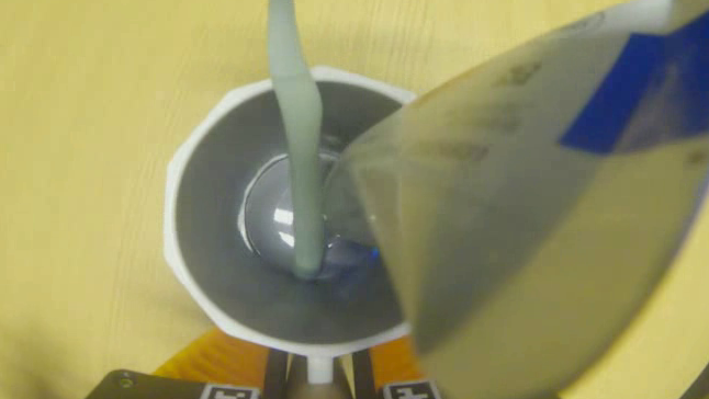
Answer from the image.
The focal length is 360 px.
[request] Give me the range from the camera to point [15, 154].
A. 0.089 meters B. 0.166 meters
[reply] B
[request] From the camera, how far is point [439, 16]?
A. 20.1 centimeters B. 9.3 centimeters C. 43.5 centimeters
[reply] A
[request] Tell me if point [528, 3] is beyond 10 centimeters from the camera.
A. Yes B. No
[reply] A
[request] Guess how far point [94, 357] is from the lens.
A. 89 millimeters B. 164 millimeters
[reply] B
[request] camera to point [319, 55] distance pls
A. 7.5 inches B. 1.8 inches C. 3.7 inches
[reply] A
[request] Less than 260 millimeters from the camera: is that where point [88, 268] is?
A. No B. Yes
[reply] B
